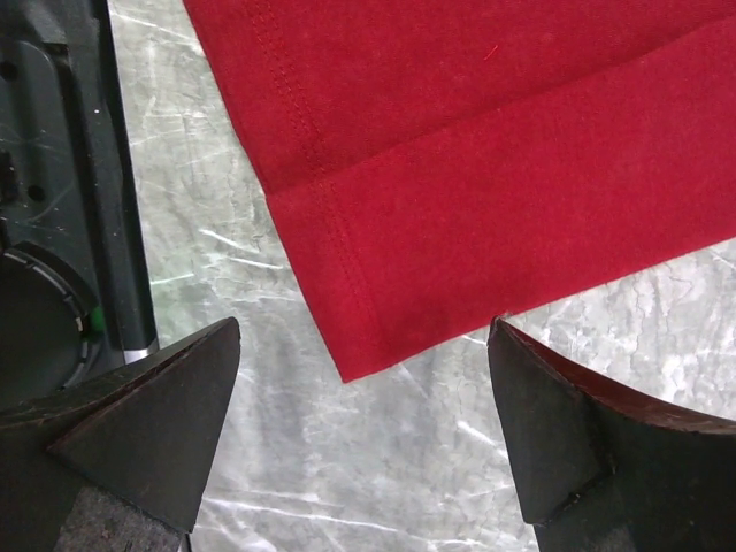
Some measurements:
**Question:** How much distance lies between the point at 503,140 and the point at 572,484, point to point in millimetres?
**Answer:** I'd say 125 mm.

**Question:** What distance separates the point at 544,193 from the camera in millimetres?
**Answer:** Maybe 180 mm.

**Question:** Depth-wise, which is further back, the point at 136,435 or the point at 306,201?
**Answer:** The point at 306,201.

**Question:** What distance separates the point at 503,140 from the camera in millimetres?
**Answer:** Close to 170 mm.

